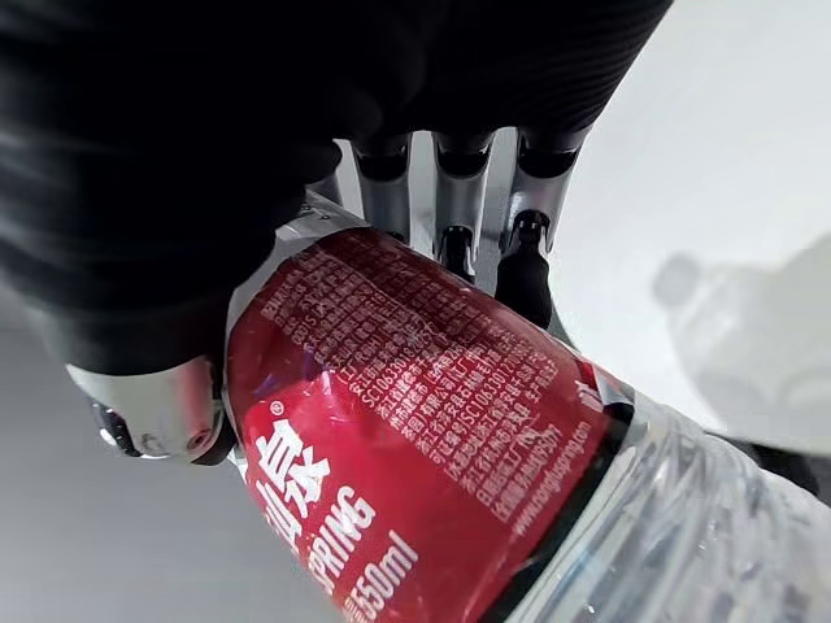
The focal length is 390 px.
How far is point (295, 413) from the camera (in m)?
0.076
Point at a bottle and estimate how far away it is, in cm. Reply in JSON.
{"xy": [451, 467], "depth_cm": 7.1}
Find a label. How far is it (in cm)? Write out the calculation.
Location: (420, 428)
Endpoints: (231, 333), (540, 539)
Apparent size = sqrt((540 - 231)^2 + (539 - 333)^2) = 371 px
True size ≈ 6.9 cm
Distance = focal length * true size / apparent size = 390 * 6.9 / 371 = 7.3 cm
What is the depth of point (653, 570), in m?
0.067
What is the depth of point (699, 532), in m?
0.069
